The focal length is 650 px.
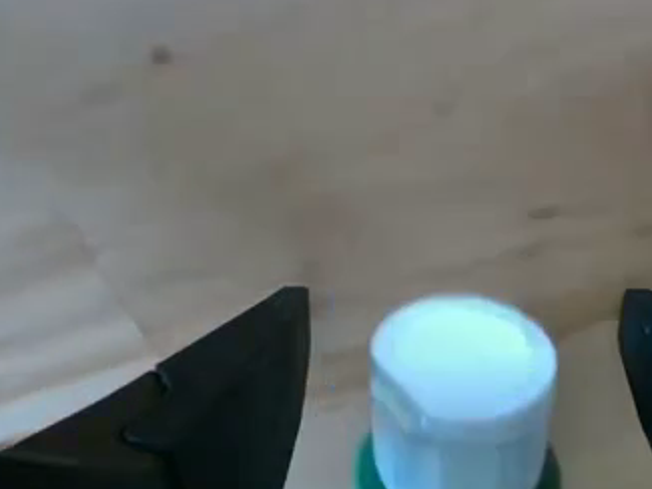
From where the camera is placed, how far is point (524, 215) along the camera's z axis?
0.333 feet

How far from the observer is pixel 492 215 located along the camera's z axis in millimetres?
102

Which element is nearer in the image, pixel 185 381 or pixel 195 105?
pixel 185 381

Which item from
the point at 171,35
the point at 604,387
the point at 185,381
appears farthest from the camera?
the point at 604,387

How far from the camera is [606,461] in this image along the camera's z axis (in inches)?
5.09

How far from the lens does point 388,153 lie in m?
0.099

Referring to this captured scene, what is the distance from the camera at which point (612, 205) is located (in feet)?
0.323

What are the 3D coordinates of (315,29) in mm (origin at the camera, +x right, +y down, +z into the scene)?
(-1, -30, 90)

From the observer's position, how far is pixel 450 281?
0.110 meters

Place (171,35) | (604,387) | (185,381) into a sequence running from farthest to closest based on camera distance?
(604,387) → (171,35) → (185,381)

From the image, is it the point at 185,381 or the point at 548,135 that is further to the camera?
the point at 548,135

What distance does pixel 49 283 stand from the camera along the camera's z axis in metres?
0.121

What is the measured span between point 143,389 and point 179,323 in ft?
0.168

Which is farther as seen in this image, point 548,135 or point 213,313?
point 213,313

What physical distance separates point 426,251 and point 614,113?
1.45 inches

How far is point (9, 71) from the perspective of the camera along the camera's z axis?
10.0 cm

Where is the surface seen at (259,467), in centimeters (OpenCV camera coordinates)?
(-0.8, 2.7, 8.3)

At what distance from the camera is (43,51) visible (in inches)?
3.83

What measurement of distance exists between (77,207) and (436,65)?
0.206 feet

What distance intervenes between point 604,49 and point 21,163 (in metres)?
0.091

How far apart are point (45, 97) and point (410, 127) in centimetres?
5.5

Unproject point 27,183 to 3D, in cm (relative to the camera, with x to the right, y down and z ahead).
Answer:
(-4.8, -1.0, 11.0)

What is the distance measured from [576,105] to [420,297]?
4.2 centimetres
